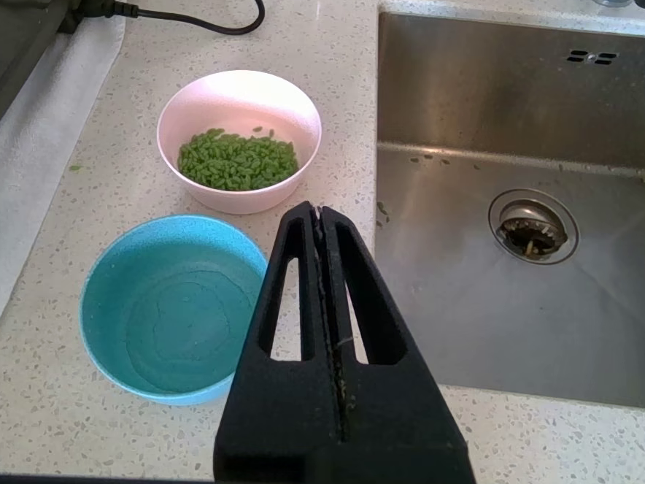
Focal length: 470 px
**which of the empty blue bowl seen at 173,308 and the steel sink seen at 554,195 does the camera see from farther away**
The steel sink.

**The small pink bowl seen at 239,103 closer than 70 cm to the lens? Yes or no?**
Yes.

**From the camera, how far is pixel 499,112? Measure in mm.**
518 mm.

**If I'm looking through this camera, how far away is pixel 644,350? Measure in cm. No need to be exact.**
47 cm.

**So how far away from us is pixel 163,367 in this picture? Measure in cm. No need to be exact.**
29 cm.

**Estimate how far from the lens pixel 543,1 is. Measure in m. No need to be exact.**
0.45 m.

